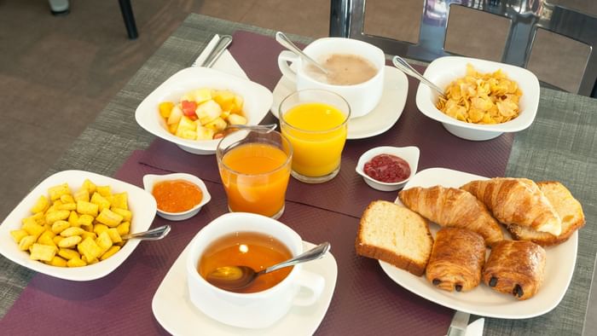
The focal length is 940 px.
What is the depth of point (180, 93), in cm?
112.3
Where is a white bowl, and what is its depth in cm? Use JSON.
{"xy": [199, 81], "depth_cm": 113.5}
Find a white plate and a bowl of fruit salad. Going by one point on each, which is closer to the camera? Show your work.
White plate: pixel (483, 292), depth ≈ 94.4 cm
Bowl of fruit salad: pixel (201, 108), depth ≈ 108.3 cm
Depths: 94.4 < 108.3
Answer: white plate
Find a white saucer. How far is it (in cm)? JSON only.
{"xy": [373, 117], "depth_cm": 113.1}
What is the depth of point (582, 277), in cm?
98.7
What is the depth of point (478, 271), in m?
0.94
